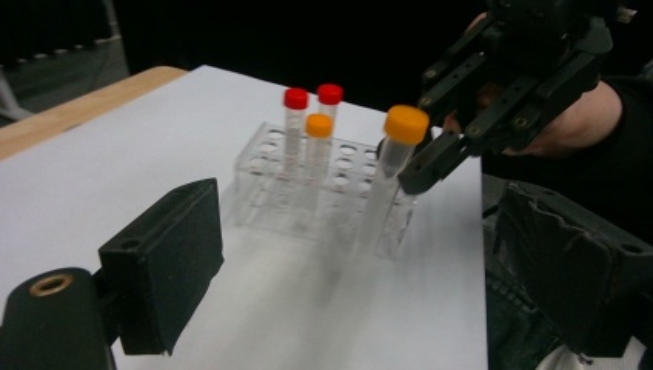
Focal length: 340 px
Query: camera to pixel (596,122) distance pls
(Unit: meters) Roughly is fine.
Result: 0.22 m
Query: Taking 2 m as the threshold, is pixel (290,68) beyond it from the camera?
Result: No
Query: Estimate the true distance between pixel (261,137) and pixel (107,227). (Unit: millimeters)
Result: 161 mm
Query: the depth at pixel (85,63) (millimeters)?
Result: 1979 mm
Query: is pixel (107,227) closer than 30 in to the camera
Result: Yes
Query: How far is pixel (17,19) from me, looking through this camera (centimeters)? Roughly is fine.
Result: 175 cm
